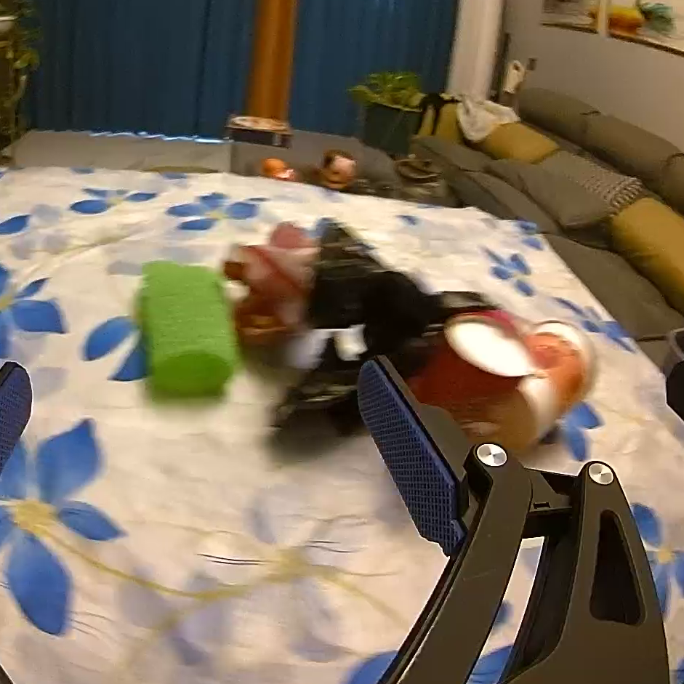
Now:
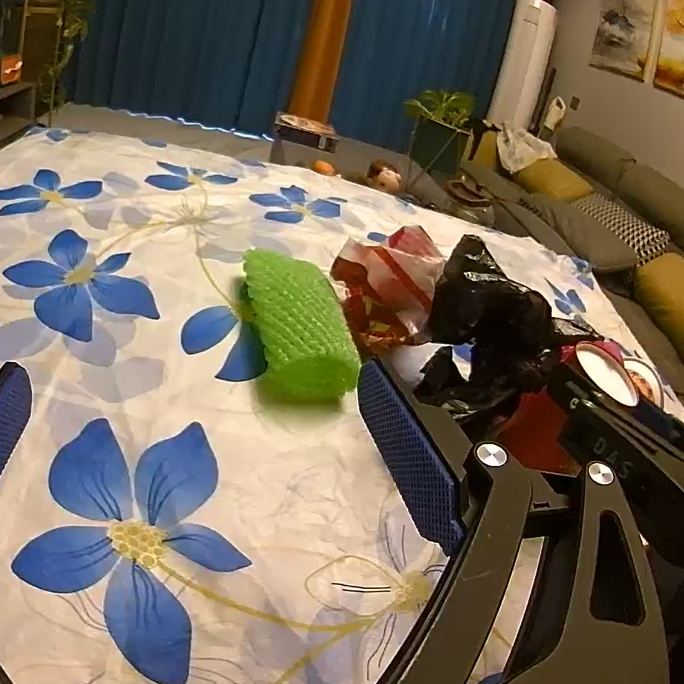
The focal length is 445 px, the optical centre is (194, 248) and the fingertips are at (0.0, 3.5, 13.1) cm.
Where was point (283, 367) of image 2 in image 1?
[160, 365]
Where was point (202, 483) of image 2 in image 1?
[87, 468]
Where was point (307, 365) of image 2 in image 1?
[182, 361]
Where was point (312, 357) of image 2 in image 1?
[184, 354]
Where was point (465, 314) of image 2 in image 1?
[341, 299]
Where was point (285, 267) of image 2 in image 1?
[176, 275]
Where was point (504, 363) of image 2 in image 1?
[391, 343]
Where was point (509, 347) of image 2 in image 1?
[395, 327]
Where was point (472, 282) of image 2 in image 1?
[328, 269]
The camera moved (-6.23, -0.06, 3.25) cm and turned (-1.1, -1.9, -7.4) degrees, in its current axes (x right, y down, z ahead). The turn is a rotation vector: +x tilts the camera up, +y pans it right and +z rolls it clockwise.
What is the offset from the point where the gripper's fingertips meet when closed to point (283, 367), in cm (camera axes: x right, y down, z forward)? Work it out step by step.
Match in image 1: (160, 365)
Lens distortion: small
With the camera's turn undone = (160, 365) rotated by (1.1, 1.9, 7.4) degrees = (161, 351)
Parallax in x = 161 - 283 = -122 px
Pixels from centre = 161 - 194 = -33 px
Depth = (focal length * move right - pixels from centre * move ahead) / parallax = (445 * (-6.23) - (-33) * 3.25) / (-122) = (-2772.35 - (-107.25)) / (-122) = -2665.1 / (-122) = 21.8 cm
Right of the camera ~ 4.6 cm
Down from the camera ~ 6.1 cm
Offset = (right, down, depth) - fingertips = (4.6, 6.1, 21.8) - (0.0, 3.5, 13.1) = (4.6, 2.6, 8.7) cm
Would the fingertips close on that exact spot? no
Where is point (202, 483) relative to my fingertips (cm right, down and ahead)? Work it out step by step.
Match in image 1: (87, 468)
Lens distortion: too large to triangulate
Estimated depth ~ 16.8 cm
Right of the camera ~ 0.3 cm
Down from the camera ~ 9.9 cm
Offset = (right, down, depth) - fingertips = (0.3, 9.9, 16.8) - (0.0, 3.5, 13.1) = (0.3, 6.4, 3.7) cm
Would the fingertips close on that exact spot? no
